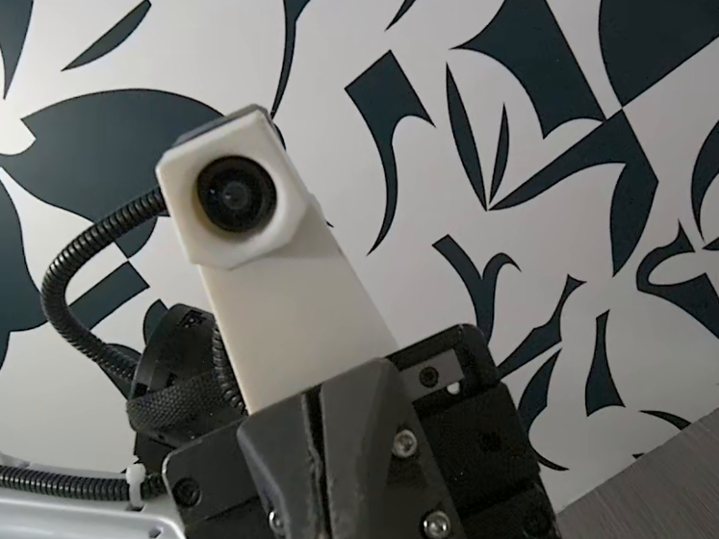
I need to know: is the spot at [282, 188] nearer the camera than the spot at [247, 98] is? True or false?
Answer: true
What depth does the camera see the spot at [605, 66] at, in centimetres?
Answer: 64.4 centimetres
Judging from the image, how far is the spot at [247, 98] from the spot at [615, 394], in centimetres?
Answer: 50.1 centimetres
How far does the camera sit from the spot at [615, 394], in centimetres?
Answer: 72.3 centimetres
How far does the spot at [402, 188] lie from the point of view of this shot, in centimetres?
Answer: 66.5 centimetres
